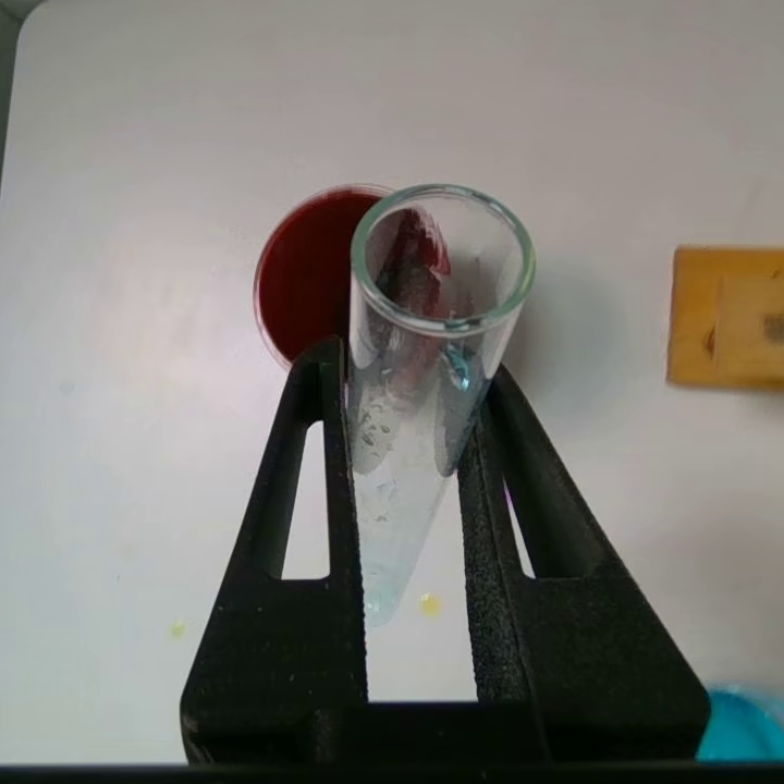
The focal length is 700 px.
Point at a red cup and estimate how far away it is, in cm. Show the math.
Location: (305, 259)
Endpoints: (283, 365), (335, 187)
Apparent size = sqrt((335 - 283)^2 + (365 - 187)^2) = 185 px
True size ≈ 7.7 cm
Depth = focal length * true size / apparent size = 700 * 7.7 / 185 = 29.1 cm
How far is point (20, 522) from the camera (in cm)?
42.4
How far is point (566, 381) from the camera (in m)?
0.346
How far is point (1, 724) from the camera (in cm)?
41.7
